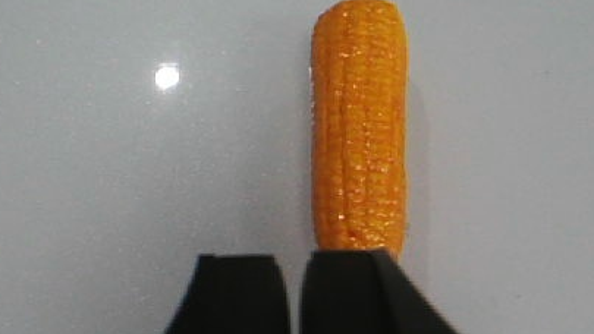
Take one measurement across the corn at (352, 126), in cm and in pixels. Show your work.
Physical span ≈ 3.8 cm
Endpoints: (313, 126), (404, 127)
Apparent span = √((404 - 313)² + (127 - 126)²) = 91 px
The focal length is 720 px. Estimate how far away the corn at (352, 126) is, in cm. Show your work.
Depth = focal length × physical span / apparent span = 720 × 3.8 / 91 = 30.1 cm
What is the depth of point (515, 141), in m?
0.337
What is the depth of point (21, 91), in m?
0.366
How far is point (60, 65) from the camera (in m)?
0.372
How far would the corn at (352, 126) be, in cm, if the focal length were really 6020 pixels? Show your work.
Depth = focal length × physical span / apparent span = 6020 × 3.8 / 91 = 251.4 cm
